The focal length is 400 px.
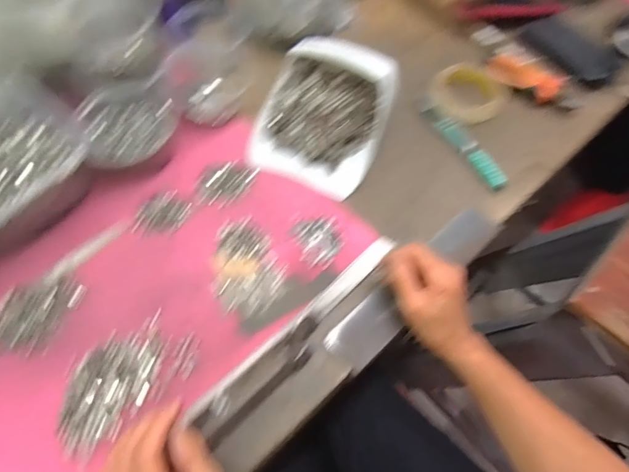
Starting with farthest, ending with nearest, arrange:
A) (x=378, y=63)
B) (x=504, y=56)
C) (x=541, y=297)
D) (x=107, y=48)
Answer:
1. (x=541, y=297)
2. (x=504, y=56)
3. (x=107, y=48)
4. (x=378, y=63)

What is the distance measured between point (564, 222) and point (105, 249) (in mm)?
1183

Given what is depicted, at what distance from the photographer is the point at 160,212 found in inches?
18.53

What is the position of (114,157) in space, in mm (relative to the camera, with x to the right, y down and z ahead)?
(-231, -91, 460)

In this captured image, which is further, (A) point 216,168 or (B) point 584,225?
(B) point 584,225

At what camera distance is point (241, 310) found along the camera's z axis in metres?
0.420

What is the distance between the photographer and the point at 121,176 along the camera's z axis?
1.618 ft

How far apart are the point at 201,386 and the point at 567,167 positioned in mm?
1069

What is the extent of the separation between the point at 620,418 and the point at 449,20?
1.006m

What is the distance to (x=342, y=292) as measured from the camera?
0.426 metres

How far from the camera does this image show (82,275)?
431mm

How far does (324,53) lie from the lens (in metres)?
0.505

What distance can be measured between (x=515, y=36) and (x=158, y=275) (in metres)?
0.629

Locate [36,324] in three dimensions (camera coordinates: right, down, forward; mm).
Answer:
(-281, 90, 403)

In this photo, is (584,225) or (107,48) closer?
(107,48)

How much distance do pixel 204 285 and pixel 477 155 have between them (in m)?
0.378

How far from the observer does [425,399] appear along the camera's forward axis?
2.999ft

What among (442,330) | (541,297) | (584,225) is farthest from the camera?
(541,297)

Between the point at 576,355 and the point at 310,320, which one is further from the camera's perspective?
the point at 576,355

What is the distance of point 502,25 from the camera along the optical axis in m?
0.629

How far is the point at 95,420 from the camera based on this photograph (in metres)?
0.365

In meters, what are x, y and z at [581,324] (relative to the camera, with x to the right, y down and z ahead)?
(0.326, 0.107, 0.487)

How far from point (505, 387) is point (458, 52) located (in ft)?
1.651
